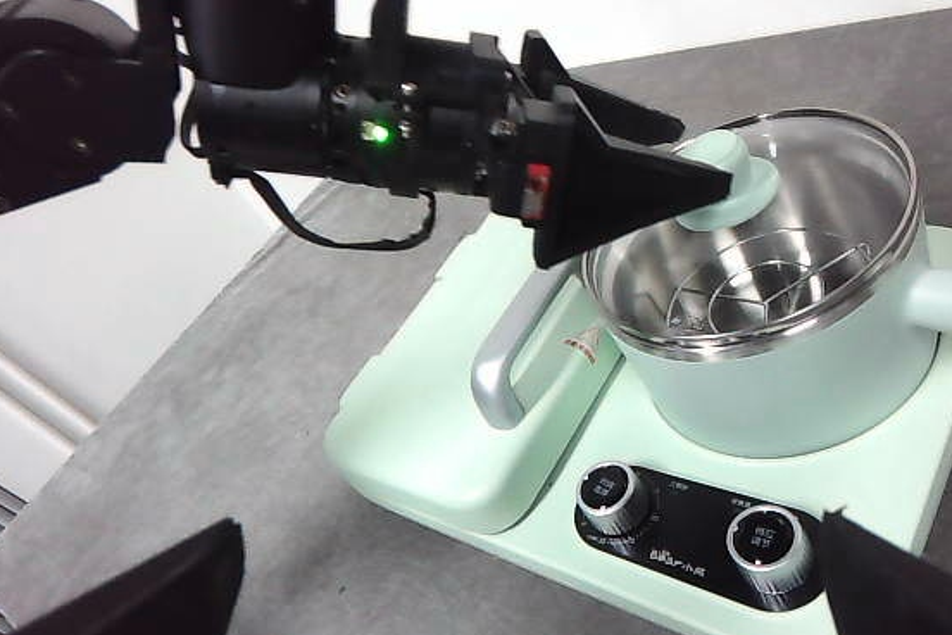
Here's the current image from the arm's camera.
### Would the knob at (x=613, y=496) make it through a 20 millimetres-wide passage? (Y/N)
N.

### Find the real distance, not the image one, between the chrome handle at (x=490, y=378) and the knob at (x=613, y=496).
Estimated: 91 millimetres.

